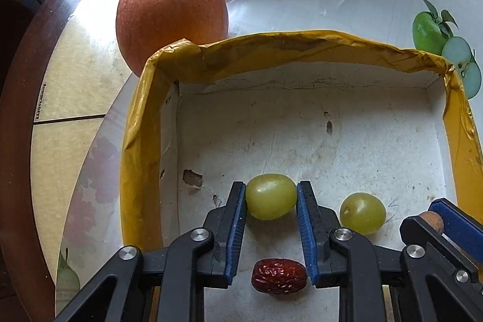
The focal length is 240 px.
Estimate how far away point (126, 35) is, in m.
0.101
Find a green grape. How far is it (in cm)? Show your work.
Position in the image: (270, 193)
Endpoints: (271, 173), (271, 219)
Size in the image = 219 - 173 = 46 px
True size ≈ 2.2 cm
Distance from the camera = focal length · true size / size in the image = 240 · 2.2 / 46 = 11.5 cm
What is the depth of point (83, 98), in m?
0.173
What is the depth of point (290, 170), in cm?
13.5
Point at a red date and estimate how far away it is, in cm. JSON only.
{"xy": [273, 275], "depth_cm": 10.5}
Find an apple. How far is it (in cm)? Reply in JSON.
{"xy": [175, 2], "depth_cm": 9.8}
